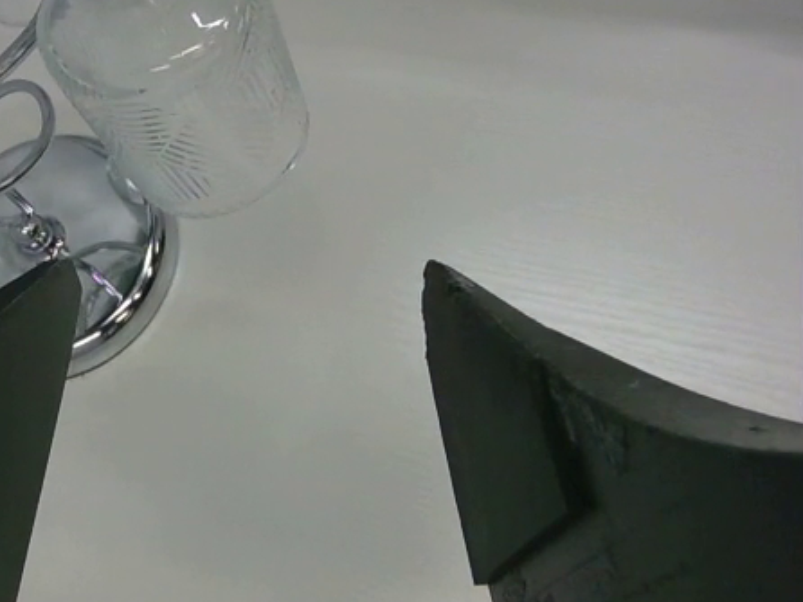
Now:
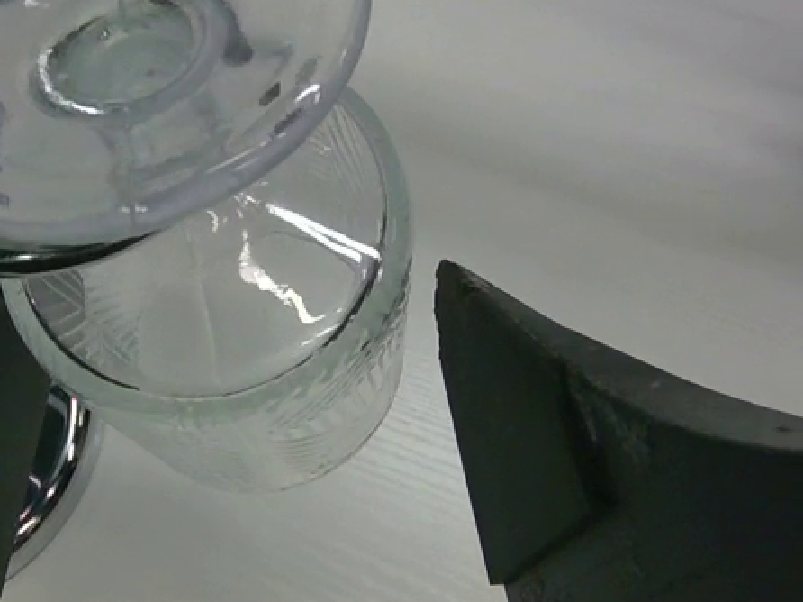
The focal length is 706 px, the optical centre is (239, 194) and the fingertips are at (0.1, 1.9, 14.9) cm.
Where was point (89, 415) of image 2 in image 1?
[160, 244]
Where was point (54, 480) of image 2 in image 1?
[138, 289]
